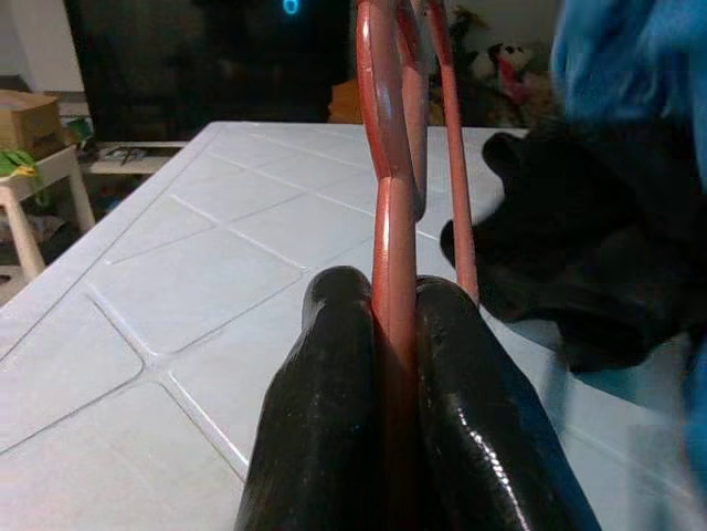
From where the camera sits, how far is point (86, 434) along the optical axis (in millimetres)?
172

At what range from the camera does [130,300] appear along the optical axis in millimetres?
255

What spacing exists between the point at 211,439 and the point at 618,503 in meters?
0.151

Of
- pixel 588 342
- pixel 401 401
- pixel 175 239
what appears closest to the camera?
pixel 401 401

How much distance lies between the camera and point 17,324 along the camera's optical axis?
0.229 m

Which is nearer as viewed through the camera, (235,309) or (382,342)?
(382,342)

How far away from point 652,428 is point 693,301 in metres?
0.059

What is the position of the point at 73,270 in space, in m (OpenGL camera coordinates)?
(-0.178, -0.004, -0.284)

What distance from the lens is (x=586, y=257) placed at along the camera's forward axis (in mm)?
222

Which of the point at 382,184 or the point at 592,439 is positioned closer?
the point at 382,184

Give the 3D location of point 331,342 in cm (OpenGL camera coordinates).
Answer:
(-0.3, -1.1, -6.6)

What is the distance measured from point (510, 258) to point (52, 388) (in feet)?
0.745

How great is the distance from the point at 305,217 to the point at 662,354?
10.48 inches

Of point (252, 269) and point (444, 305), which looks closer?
point (444, 305)

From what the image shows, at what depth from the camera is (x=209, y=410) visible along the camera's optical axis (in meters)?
0.185

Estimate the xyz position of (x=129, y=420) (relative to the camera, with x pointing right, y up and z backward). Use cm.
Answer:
(-8.9, -6.2, -17.8)

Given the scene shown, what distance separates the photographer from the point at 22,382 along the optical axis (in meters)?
0.194

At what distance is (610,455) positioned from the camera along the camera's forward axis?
174mm

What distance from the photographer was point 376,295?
0.080 meters

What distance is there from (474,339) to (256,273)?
0.235m

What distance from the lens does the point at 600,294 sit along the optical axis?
0.209 m

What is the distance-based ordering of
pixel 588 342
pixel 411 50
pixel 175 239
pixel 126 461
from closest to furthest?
pixel 411 50 < pixel 126 461 < pixel 588 342 < pixel 175 239

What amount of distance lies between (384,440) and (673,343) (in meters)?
0.240
